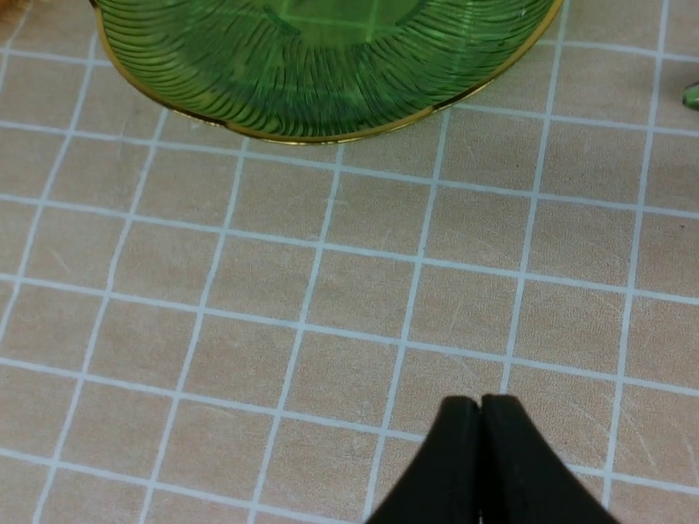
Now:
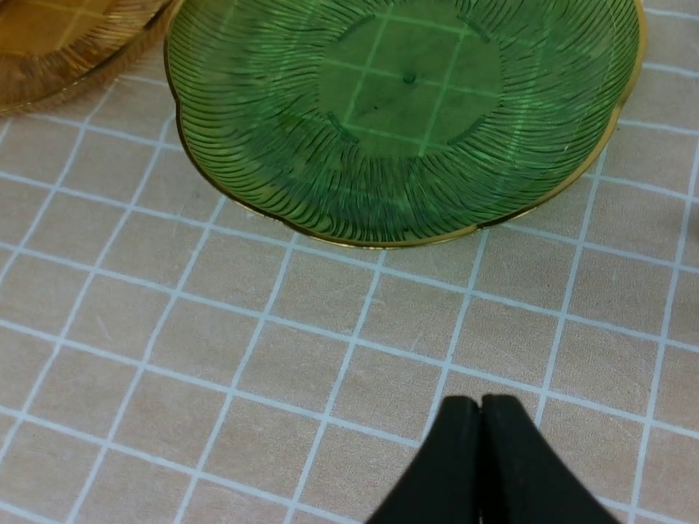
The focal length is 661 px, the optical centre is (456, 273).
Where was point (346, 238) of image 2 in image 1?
[298, 136]
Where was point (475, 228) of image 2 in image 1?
[430, 110]
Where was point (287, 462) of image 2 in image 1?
[268, 373]
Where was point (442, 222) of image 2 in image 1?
[398, 109]
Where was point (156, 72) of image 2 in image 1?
out of view
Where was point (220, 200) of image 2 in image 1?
[162, 114]
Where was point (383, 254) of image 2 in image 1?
[340, 152]
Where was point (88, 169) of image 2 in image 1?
[18, 97]
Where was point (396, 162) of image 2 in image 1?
[342, 51]
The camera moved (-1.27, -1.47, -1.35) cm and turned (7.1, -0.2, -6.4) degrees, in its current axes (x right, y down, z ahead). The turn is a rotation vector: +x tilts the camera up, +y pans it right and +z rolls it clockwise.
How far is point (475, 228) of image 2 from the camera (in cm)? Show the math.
Match in image 1: (430, 110)
Lens distortion: small
With the camera's turn undone = (430, 110) rotated by (-7.1, 0.2, 6.4) degrees = (446, 193)
Parallax in y = 193 − 228 = -35 px
Pixels from centre = 193 − 273 = -80 px
Depth = (focal length × move down − pixels from centre × move ahead) / parallax = (661 × (-1.47) − (-80) × (-1.35)) / (-35) = (-971.67 − 108) / (-35) = -1079.67 / (-35) = 30.8 cm
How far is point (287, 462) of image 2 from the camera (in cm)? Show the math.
Match in image 1: (268, 373)
Lens distortion: small
With the camera's turn undone = (268, 373) rotated by (-7.1, 0.2, 6.4) degrees = (251, 436)
Parallax in x = 251 − 287 = -36 px
Pixels from centre = 251 − 456 = -205 px
Depth = (focal length × move right − pixels from centre × move ahead) / parallax = (661 × (-1.27) − (-205) × (-1.35)) / (-36) = (-839.47 − 276.75) / (-36) = -1116.22 / (-36) = 31.0 cm
